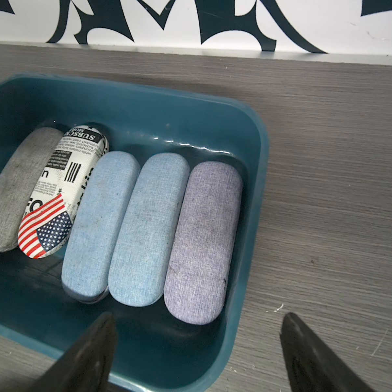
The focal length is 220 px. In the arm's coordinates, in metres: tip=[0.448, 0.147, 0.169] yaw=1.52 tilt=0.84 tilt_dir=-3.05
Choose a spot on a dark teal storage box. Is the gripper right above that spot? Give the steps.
Dark teal storage box: at (253, 143)
Going straight down, the gripper lands at: (223, 305)
Gap right in the picture: about 0.037 m
Gap up in the picture: about 0.142 m
Picture right, in the arm's axes = (cos(yaw), sin(yaw)) = (cos(1.52), sin(1.52)) = (0.051, 0.999)
Picture up, in the arm's axes = (-sin(yaw), cos(yaw)) = (-0.999, 0.051)
Move = gap right * picture right + gap up * picture up = 0.037 * (0.051, 0.999) + 0.142 * (-0.999, 0.051) = (-0.140, 0.044) m
Target = tip + move = (0.448, 0.147) + (-0.140, 0.044) = (0.308, 0.191) m
Length of the move = sqrt((-0.140)^2 + 0.044^2) = 0.147 m
Lined up (within 0.02 m)? 0.147 >= 0.02, so no
